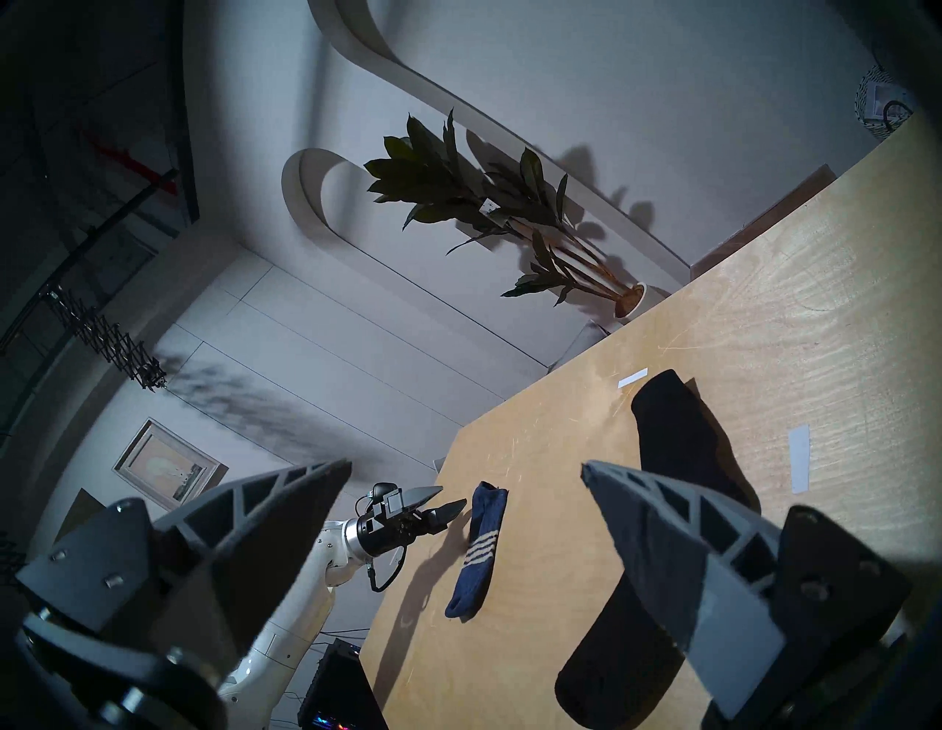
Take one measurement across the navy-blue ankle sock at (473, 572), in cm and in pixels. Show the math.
Actual span: about 18.7 cm
Edges: (462, 620), (494, 486)
Span in the image = sqrt((494 - 462)^2 + (620 - 486)^2) = 138 px
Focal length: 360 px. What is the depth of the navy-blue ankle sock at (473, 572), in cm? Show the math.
Depth = focal length * actual span / span in the image = 360 * 18.7 / 138 = 48.8 cm
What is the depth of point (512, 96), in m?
1.437
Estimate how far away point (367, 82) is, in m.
1.411
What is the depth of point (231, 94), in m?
1.647
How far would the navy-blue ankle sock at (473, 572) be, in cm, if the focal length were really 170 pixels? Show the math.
Depth = focal length * actual span / span in the image = 170 * 18.7 / 138 = 23.0 cm
